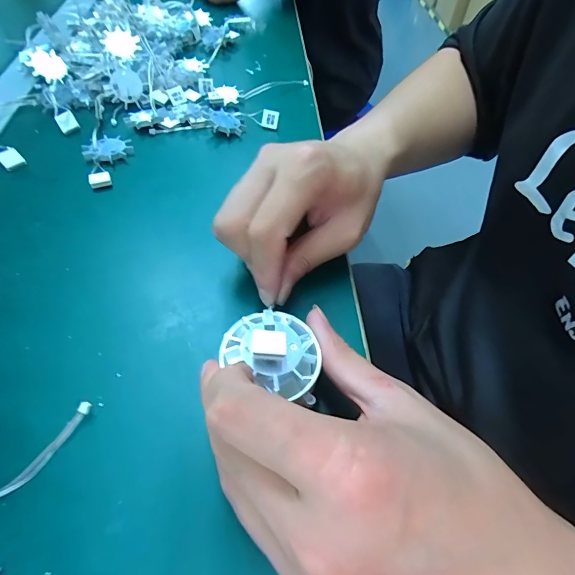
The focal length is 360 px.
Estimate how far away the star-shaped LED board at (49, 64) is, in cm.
36.5
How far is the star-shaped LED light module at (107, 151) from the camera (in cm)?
31.1
